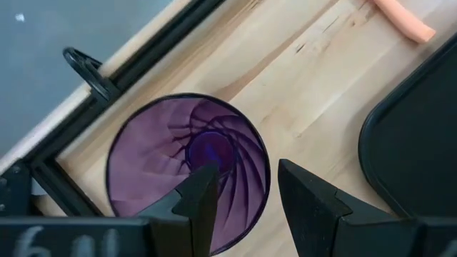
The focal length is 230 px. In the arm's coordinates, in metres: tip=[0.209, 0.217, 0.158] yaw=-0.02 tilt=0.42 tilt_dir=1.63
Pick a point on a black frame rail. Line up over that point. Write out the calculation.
Black frame rail: pixel (38, 164)
Going straight down, the gripper lands at: (244, 156)
Offset right in the image ≈ -0.243 m
Offset up in the image ≈ -0.008 m
Image right, in the arm's axes = (cos(yaw), sin(yaw)) = (cos(-0.02), sin(-0.02)) = (1.000, -0.020)
Image up, in the arm's axes = (-sin(yaw), cos(yaw)) = (0.020, 1.000)
Move = offset right × image right + offset up × image up = -0.243 × (1.000, -0.020) + (-0.008) × (0.020, 1.000) = (-0.243, -0.003) m
New position = tip + move = (0.209, 0.217) + (-0.243, -0.003) = (-0.034, 0.214) m
Length of the move = √((-0.243)² + (-0.003)²) = 0.243 m
Lined up to begin with (within 0.02 m)? 0.243 ≥ 0.02, so no
